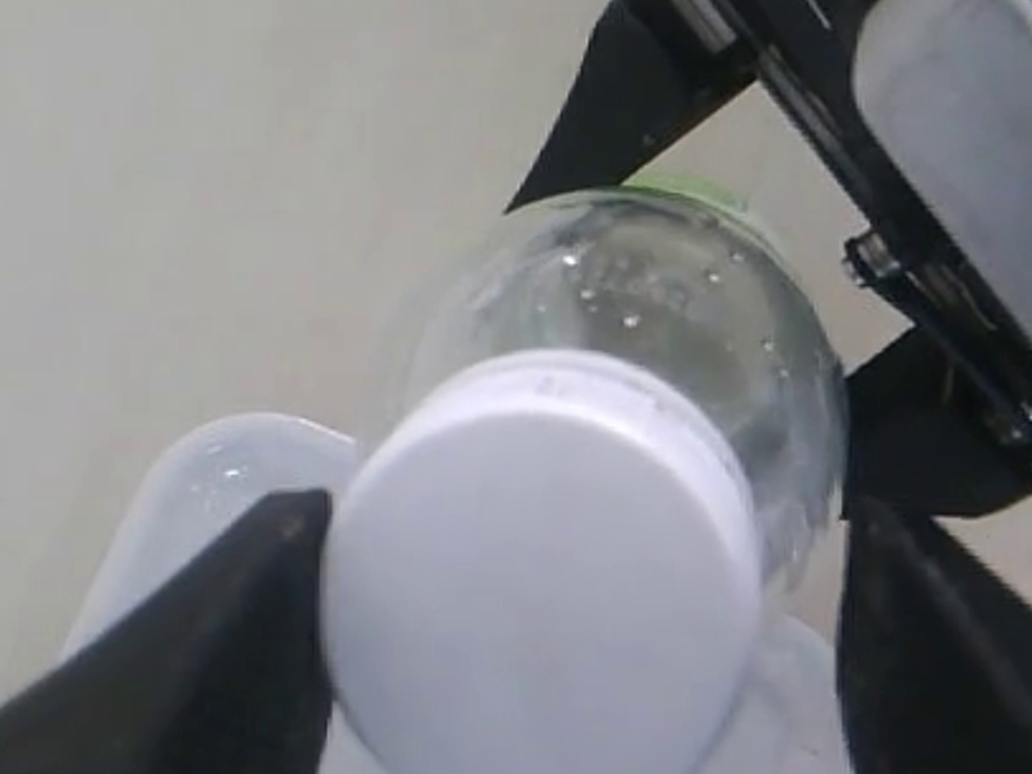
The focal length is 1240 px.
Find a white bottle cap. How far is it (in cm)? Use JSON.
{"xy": [541, 610], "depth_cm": 10.6}
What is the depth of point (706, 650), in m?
0.10
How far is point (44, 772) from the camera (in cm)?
7.1
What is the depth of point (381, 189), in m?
0.34
